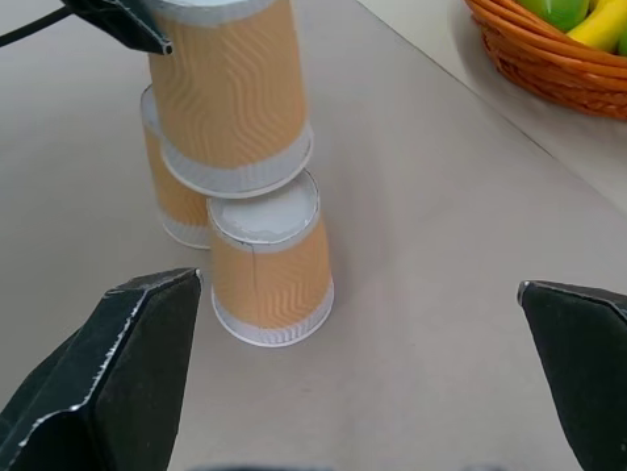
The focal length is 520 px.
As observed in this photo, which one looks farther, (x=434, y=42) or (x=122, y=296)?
(x=434, y=42)

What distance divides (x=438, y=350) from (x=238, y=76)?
0.596 feet

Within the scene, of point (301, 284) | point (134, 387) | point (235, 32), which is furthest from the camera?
point (301, 284)

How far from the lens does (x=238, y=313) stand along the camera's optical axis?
0.27 metres

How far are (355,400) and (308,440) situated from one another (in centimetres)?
3.2

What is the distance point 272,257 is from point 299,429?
9.2cm

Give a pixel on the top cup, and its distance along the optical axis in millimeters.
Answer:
[229,65], 182 millimeters

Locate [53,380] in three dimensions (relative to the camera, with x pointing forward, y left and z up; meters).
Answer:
(0.060, 0.030, -0.017)

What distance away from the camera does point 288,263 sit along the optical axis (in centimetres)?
23.7

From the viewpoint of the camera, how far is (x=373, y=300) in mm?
301

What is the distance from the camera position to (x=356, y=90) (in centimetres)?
41.1

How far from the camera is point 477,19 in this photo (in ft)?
1.27

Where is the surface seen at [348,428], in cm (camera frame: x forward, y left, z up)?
(25.8, -1.8, -9.7)

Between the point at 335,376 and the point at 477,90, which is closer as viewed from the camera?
the point at 335,376

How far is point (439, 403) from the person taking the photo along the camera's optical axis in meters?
0.27

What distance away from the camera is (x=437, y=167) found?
365mm

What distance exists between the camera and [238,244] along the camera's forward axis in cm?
22.6
